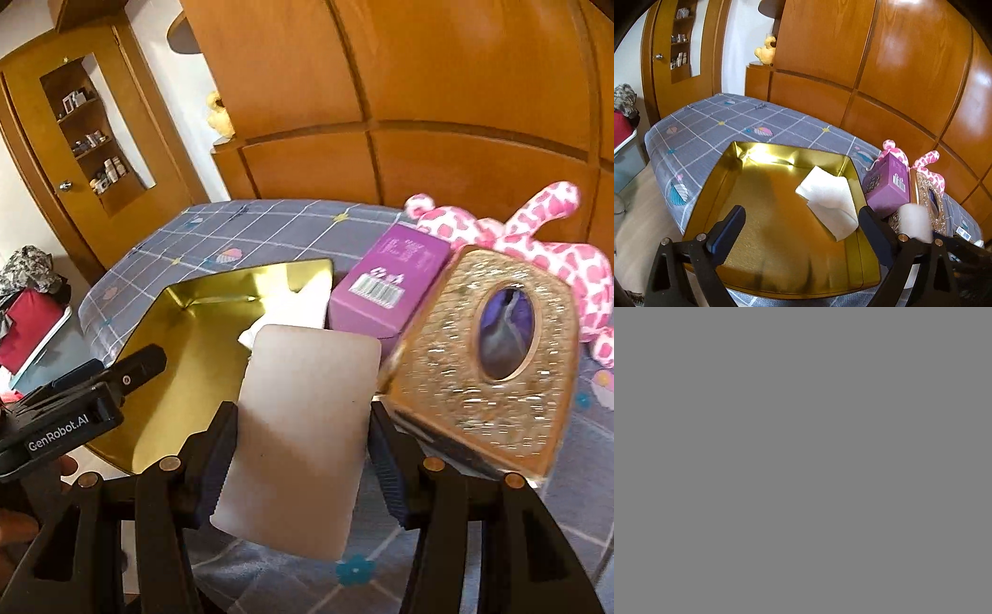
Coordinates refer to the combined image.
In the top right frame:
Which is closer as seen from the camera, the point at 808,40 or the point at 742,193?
the point at 742,193

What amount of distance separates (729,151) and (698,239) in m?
0.261

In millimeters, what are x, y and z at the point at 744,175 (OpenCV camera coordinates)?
(-125, 25, 300)

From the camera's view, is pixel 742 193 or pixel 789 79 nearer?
pixel 742 193

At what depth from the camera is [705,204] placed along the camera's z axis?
0.204 m

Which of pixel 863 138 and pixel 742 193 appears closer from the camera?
pixel 742 193

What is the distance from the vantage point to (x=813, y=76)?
0.512 metres

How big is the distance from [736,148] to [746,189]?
103 mm

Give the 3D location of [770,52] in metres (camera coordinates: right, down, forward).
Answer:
(-0.155, -0.557, 0.549)

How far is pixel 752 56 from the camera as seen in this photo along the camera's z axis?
3.628 feet

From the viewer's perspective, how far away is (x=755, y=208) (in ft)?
0.822

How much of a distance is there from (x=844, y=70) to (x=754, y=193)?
503 mm

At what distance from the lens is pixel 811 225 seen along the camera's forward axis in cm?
24.2

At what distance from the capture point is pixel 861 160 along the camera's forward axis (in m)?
0.411

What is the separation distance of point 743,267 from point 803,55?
26.93 inches

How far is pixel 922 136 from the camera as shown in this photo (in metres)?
0.403

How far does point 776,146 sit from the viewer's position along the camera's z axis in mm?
320
